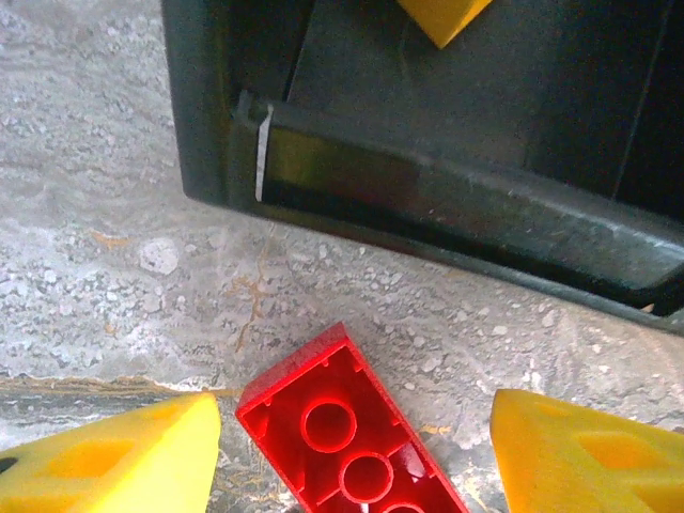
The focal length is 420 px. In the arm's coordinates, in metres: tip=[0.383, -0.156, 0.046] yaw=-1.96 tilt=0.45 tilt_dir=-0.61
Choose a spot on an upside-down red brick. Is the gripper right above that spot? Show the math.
Upside-down red brick: pixel (353, 438)
Spot straight below the gripper: (349, 402)
Error right in the image ≈ 0.001 m
Error up in the image ≈ -0.010 m
Image right, in the arm's axes = (cos(yaw), sin(yaw)) = (cos(-1.96), sin(-1.96)) = (-0.379, -0.925)
Image up, in the arm's axes = (-sin(yaw), cos(yaw)) = (0.925, -0.379)
Move = error right · image right + error up · image up = 0.001 · (-0.379, -0.925) + (-0.010) · (0.925, -0.379) = (-0.010, 0.003) m
New position = tip + move = (0.383, -0.156) + (-0.010, 0.003) = (0.373, -0.153) m
Length of the move = √((-0.010)² + 0.003²) = 0.010 m
Lined up (within 0.02 m)? 0.010 < 0.02, so yes
